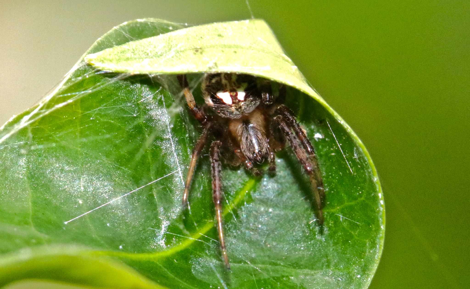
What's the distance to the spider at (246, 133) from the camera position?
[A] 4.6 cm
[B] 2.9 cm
A
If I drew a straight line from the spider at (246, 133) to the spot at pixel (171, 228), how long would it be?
1.3 cm
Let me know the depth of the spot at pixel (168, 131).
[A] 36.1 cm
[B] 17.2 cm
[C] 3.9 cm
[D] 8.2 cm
C
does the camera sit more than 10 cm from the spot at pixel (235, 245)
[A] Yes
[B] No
B
